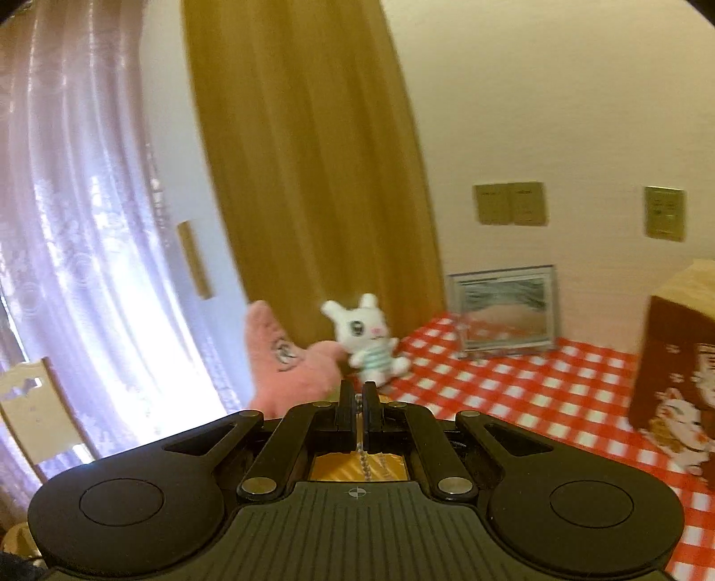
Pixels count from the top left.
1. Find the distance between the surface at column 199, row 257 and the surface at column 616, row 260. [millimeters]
~983 millimeters
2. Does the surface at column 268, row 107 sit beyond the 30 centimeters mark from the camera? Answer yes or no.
yes
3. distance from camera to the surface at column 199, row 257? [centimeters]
~82.5 centimeters
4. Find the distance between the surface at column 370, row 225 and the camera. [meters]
~0.710 meters
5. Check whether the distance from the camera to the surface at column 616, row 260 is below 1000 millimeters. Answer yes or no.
yes
